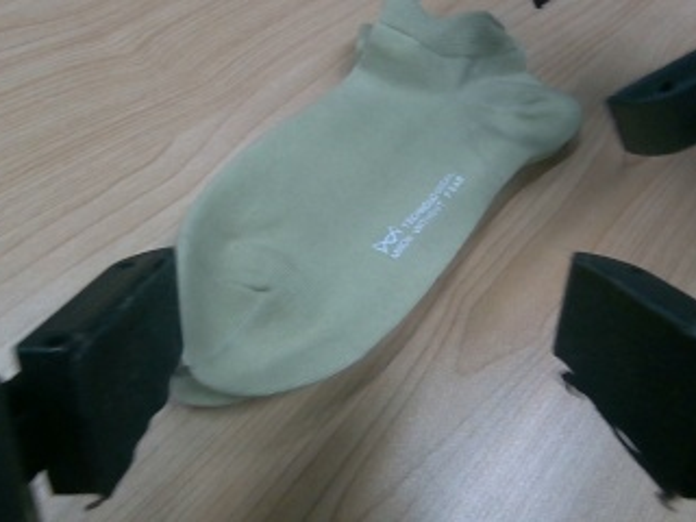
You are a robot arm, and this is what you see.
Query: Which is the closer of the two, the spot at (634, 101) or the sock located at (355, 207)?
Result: spot at (634, 101)
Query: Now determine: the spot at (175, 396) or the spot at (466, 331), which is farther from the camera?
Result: spot at (466, 331)
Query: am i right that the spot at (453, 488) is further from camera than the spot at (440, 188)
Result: no
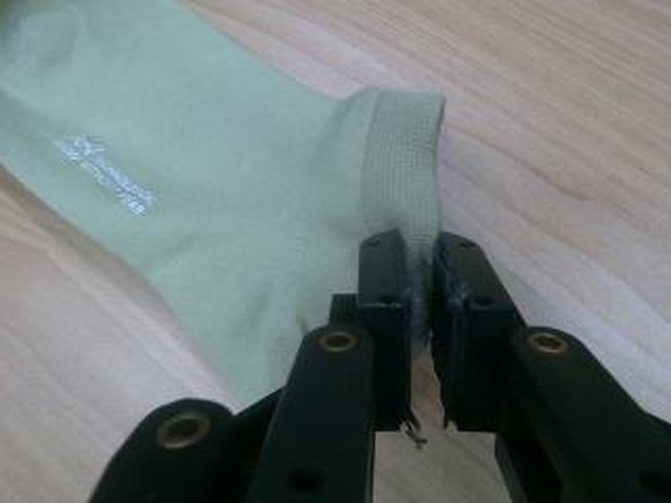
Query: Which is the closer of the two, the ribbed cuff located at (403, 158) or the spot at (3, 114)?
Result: ribbed cuff located at (403, 158)
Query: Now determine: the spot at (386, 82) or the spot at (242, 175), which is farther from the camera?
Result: spot at (386, 82)
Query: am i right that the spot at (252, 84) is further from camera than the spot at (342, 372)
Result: yes
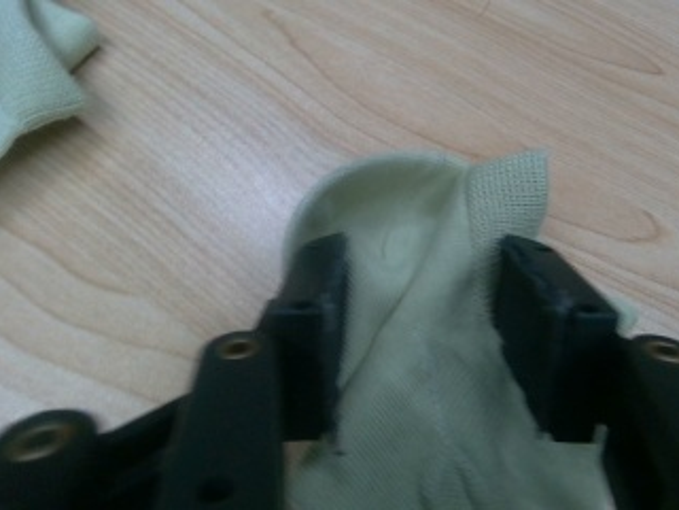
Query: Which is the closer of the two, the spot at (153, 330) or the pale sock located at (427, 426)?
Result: pale sock located at (427, 426)
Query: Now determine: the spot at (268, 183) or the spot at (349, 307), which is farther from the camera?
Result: spot at (268, 183)
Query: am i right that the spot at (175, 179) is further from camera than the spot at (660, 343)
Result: yes
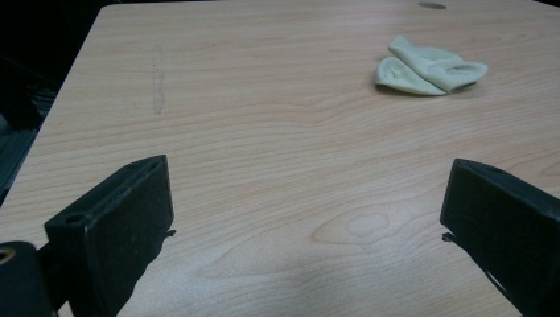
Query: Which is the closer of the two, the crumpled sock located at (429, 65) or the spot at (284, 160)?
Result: spot at (284, 160)
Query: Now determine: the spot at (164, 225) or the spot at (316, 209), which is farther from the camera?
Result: spot at (316, 209)
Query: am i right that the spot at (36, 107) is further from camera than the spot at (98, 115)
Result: yes
